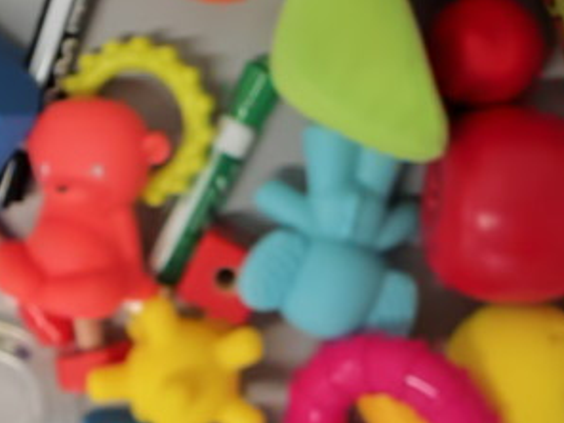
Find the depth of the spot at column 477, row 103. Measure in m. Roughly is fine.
0.38 metres
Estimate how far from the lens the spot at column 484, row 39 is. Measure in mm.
365 millimetres
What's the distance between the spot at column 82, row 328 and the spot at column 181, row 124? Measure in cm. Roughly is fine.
10 centimetres
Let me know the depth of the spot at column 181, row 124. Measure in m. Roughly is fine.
0.41 metres
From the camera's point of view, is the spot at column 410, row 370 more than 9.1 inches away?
yes
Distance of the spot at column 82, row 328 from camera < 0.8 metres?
yes
